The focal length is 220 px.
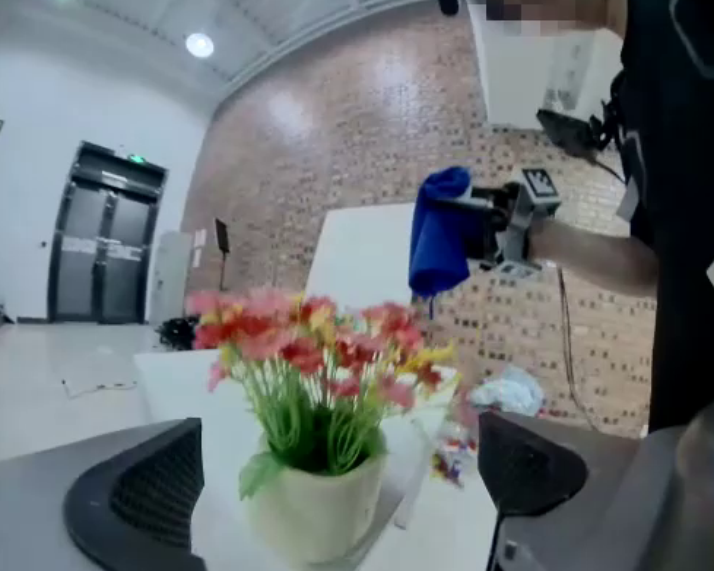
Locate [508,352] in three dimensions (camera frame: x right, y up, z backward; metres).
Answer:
(0.996, -0.413, -1.258)

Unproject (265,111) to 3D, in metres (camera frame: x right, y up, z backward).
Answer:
(-1.408, 2.835, -2.961)

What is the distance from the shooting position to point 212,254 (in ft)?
10.003

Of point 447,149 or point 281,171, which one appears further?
point 281,171

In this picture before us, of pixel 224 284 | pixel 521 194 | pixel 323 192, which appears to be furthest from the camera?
pixel 224 284

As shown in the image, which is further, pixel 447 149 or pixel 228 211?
pixel 228 211

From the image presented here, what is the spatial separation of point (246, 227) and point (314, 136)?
1.404m

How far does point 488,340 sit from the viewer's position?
133.5cm

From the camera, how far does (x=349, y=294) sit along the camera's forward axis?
5.554 ft

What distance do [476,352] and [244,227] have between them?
2.922m

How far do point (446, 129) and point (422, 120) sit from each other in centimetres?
24.9

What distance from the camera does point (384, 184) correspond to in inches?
73.29

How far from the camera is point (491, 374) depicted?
1.276 meters

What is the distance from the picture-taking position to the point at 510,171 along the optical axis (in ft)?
4.623

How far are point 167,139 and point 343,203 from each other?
15.325 ft

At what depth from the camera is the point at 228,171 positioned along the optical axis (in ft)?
10.394

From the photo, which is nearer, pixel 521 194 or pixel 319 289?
pixel 521 194

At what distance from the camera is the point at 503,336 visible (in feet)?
4.257

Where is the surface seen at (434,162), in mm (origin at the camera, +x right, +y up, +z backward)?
(632, 1007, -1684)

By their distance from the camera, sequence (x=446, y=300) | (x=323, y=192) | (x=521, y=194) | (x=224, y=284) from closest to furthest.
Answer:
(x=521, y=194)
(x=446, y=300)
(x=323, y=192)
(x=224, y=284)

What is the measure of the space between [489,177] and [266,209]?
2.334 m

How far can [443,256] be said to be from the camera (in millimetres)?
275

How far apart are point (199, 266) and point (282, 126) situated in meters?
2.534
